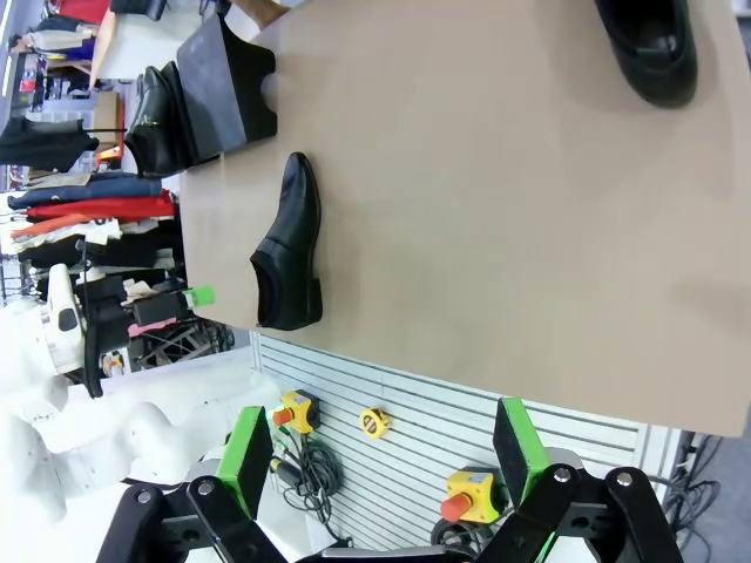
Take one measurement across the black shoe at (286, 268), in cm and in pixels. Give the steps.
True size ≈ 25.3 cm
Endpoints: (285, 167), (287, 330)
Size in the image = sqrt((287 - 285)^2 + (330 - 167)^2) = 163 px
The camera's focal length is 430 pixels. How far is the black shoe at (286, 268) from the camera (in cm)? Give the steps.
Distance from the camera = focal length * true size / size in the image = 430 * 25.3 / 163 = 66.7 cm
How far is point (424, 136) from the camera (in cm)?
48.2
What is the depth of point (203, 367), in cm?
213.5
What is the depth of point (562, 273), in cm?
39.0
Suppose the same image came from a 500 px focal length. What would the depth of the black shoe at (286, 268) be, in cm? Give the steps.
Distance from the camera = focal length * true size / size in the image = 500 * 25.3 / 163 = 77.6 cm
